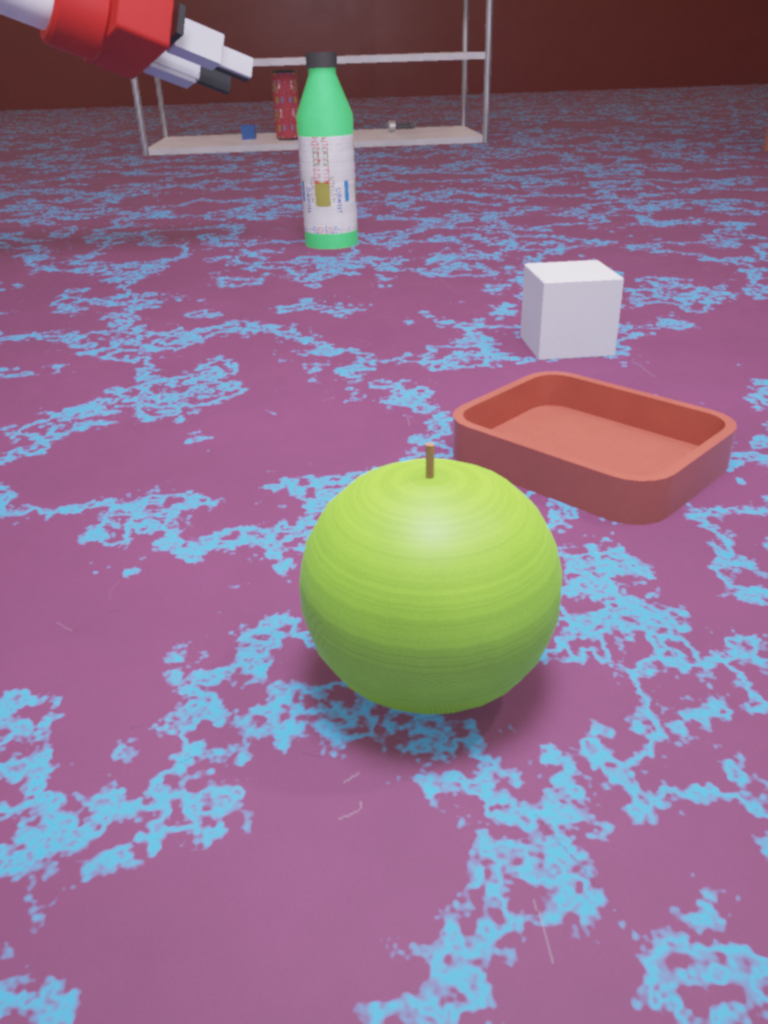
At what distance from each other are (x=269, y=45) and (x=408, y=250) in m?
3.00

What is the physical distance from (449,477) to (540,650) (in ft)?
0.18

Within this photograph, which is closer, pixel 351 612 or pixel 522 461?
pixel 351 612

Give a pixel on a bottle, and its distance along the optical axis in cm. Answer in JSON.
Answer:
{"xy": [326, 157], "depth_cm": 79.5}

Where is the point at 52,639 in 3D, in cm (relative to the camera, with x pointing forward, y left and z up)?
(28.7, 11.7, -4.5)

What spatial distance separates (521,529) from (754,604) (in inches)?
4.88

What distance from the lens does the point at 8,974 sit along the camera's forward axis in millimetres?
182

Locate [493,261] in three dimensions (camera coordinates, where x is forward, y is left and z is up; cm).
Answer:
(77.0, -10.4, 23.8)

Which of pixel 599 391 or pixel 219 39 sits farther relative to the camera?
pixel 219 39

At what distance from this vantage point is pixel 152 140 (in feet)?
6.47

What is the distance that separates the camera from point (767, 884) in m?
0.20

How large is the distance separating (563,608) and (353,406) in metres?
0.21

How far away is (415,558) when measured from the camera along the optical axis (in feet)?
0.69

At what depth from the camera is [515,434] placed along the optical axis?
16.53 inches

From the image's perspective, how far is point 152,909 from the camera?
195 mm

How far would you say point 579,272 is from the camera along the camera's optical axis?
20.44 inches

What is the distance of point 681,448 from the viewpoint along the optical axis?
0.40 meters

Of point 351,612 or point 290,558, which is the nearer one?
point 351,612
